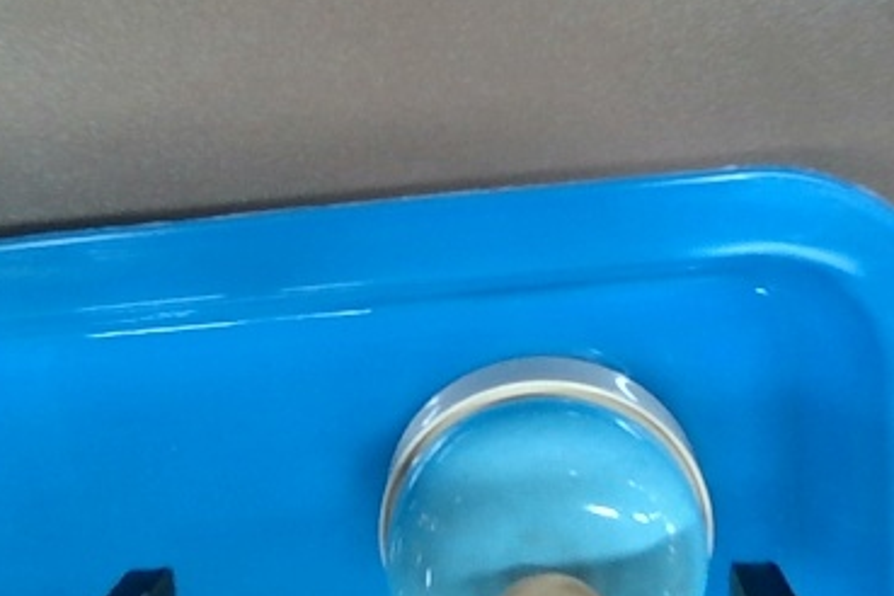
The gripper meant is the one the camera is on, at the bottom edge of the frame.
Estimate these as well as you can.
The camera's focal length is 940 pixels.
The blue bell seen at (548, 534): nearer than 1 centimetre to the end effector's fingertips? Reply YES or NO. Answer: NO
